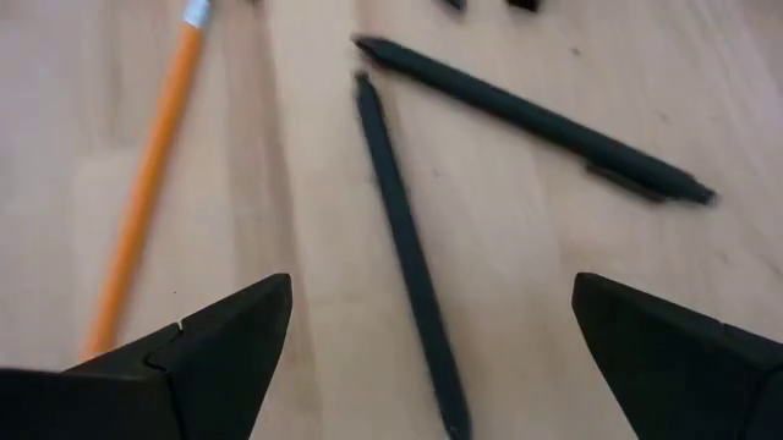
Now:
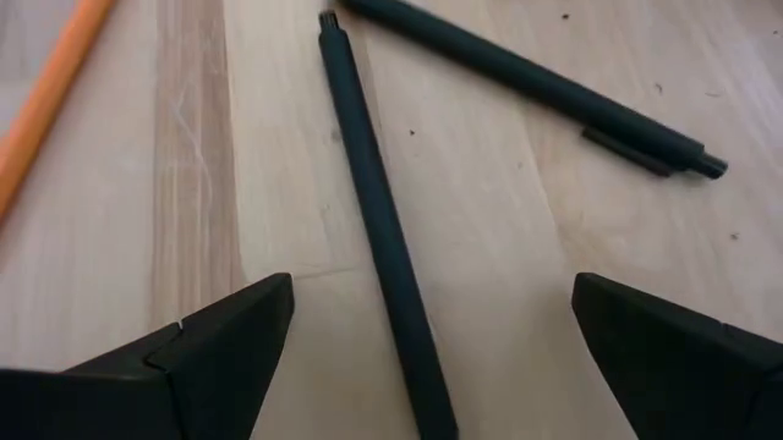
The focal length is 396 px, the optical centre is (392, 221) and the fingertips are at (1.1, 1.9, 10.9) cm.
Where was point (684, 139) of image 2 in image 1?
[675, 171]
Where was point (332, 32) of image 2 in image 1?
[364, 88]
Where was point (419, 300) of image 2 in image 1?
[437, 308]
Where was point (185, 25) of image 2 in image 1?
[247, 88]
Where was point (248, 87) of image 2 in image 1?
[301, 140]
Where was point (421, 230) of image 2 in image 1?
[444, 256]
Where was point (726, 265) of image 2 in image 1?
[715, 284]
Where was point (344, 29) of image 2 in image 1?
[374, 86]
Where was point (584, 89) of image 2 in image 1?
[587, 128]
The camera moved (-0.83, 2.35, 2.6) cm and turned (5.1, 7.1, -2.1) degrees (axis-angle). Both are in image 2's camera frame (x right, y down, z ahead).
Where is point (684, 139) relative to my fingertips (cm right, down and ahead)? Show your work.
Match in image 1: (675, 171)
Lens distortion: small
Corrected for the turn = (675, 171) rotated by (-5.1, -7.1, 2.1) degrees = (606, 218)
Parallax in y = 218 - 139 = 79 px
Pixels from centre = 218 - 221 = -3 px
Depth = (focal length · move down - pixels from centre · move ahead) / parallax = (396 · 2.35 - (-3) · 2.6) / 79 = (930.6 - (-7.8)) / 79 = 938.4 / 79 = 11.9 cm
Right of the camera = (x - centre x) · depth / focal length = (684 - 392) · 11.9 / 396 = 8.8 cm
Down from the camera = (y - centre y) · depth / focal length = (139 - 221) · 11.9 / 396 = -2.5 cm
Offset = (right, down, depth) - fingertips = (8.8, -2.5, 11.9) - (1.1, 1.9, 10.9) = (7.7, -4.4, 1.0) cm
Between the fingers? no
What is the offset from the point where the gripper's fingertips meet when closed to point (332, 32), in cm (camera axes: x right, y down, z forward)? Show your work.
Match in image 1: (364, 88)
Lens distortion: small
Corrected for the turn = (364, 88) rotated by (-5.1, -7.1, 2.1) degrees = (320, 123)
Parallax in y = 123 - 32 = 91 px
Pixels from centre = 123 - 221 = -98 px
Depth = (focal length · move down - pixels from centre · move ahead) / parallax = (396 · 2.35 - (-98) · 2.6) / 91 = (930.6 - (-254.8)) / 91 = 1185.4 / 91 = 13.0 cm
Right of the camera = (x - centre x) · depth / focal length = (332 - 392) · 13.0 / 396 = -2.0 cm
Down from the camera = (y - centre y) · depth / focal length = (32 - 221) · 13.0 / 396 = -6.2 cm
Offset = (right, down, depth) - fingertips = (-2.0, -6.2, 13.0) - (1.1, 1.9, 10.9) = (-3.1, -8.1, 2.1) cm
Between the fingers? no
